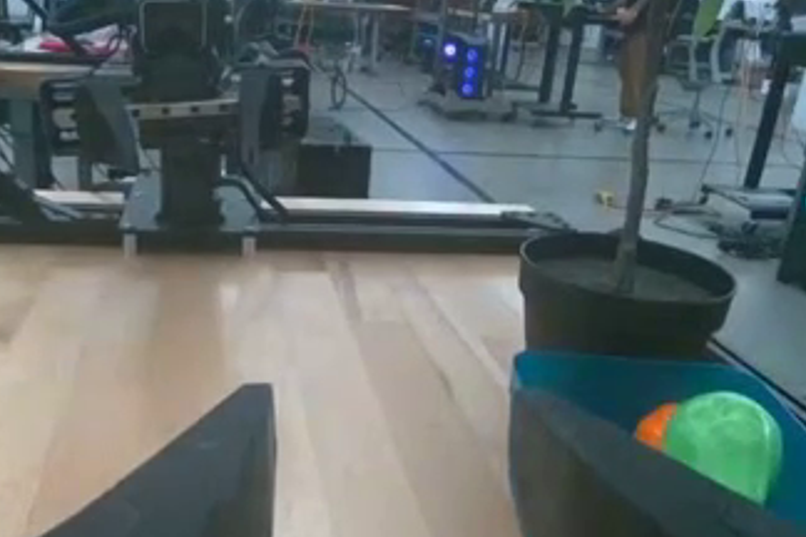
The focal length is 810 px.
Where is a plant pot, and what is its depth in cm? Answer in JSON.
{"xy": [657, 321], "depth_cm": 41.6}
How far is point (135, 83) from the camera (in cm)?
56.1
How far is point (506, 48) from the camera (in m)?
5.614
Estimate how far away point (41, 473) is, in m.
0.411
